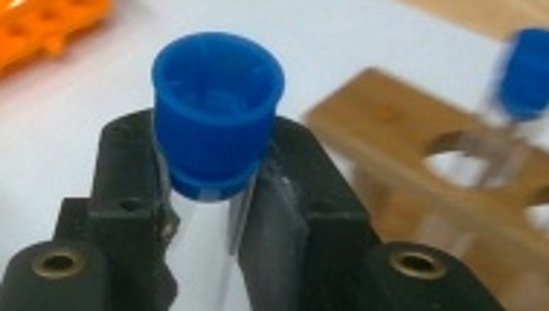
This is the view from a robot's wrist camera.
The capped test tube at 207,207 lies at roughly 7.9 centimetres from the camera.
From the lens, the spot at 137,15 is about 39.3 centimetres away.
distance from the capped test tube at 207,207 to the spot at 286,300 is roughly 1.4 centimetres
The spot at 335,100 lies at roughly 20.9 centimetres from the camera.
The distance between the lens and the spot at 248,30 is 38.3 centimetres.
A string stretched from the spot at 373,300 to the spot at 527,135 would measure 12.5 centimetres.
